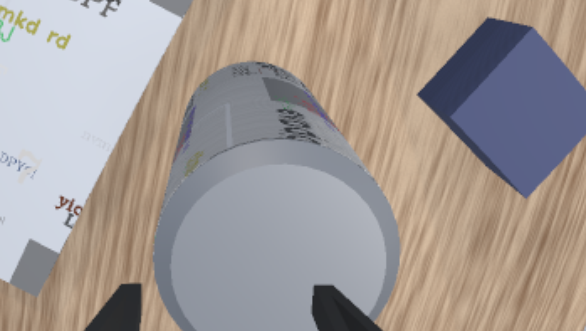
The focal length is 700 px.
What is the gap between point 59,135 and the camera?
9.71 inches

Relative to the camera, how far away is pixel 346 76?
27.1cm

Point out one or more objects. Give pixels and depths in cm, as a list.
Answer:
- can [267, 220]: 14.1 cm
- cube [512, 103]: 23.5 cm

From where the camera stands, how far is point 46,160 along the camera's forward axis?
0.816 feet

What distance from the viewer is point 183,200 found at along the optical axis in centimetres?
14.0

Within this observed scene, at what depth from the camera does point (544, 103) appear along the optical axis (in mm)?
236

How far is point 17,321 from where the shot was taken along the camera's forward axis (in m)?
0.28

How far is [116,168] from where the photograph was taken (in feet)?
0.89
